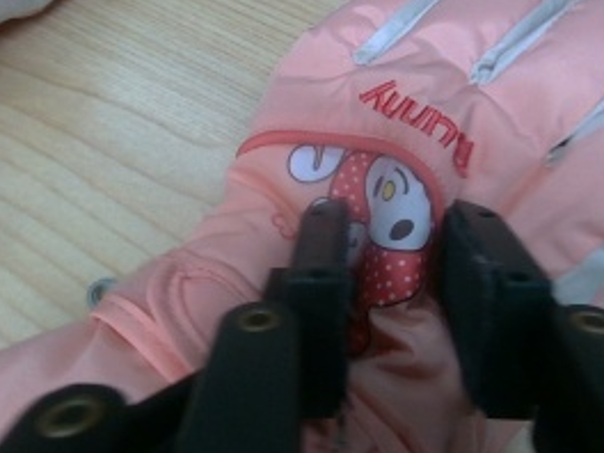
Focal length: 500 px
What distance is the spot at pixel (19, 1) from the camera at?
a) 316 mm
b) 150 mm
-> b) 150 mm
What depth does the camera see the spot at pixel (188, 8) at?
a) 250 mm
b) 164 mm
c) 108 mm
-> b) 164 mm
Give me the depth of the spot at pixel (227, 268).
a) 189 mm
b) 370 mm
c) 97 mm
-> c) 97 mm
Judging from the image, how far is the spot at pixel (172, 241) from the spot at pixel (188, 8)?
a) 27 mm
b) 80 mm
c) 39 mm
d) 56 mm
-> b) 80 mm
